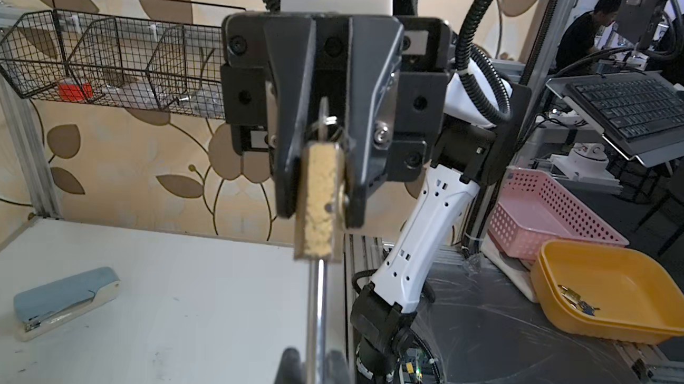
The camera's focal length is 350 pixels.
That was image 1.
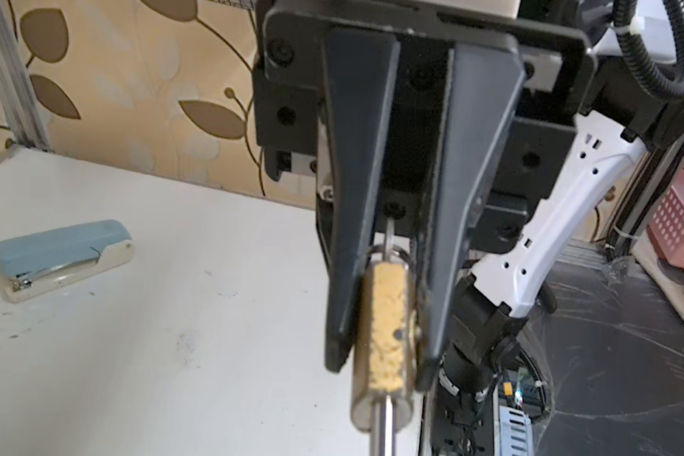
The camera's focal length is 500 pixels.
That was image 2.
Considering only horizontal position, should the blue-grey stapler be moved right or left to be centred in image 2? right
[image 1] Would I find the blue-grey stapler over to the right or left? left
